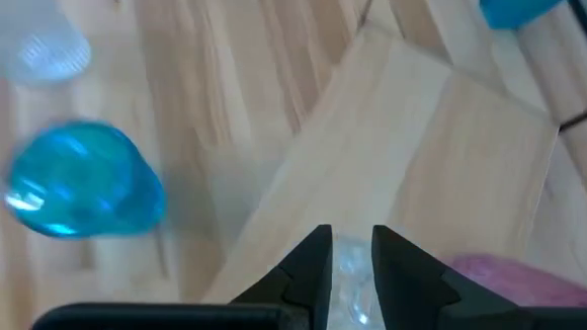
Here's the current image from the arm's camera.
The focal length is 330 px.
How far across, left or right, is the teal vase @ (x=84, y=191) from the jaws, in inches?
left 5

